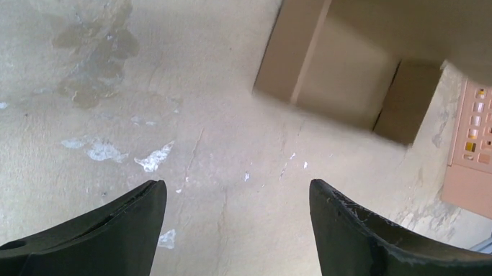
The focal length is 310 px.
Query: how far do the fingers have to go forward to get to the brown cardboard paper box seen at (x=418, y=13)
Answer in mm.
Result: 137 millimeters.
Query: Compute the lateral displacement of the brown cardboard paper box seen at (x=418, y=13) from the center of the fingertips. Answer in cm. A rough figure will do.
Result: Right: 13 centimeters.
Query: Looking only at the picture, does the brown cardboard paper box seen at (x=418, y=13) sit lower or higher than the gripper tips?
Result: Higher.
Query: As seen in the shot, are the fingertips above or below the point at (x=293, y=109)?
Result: Below.
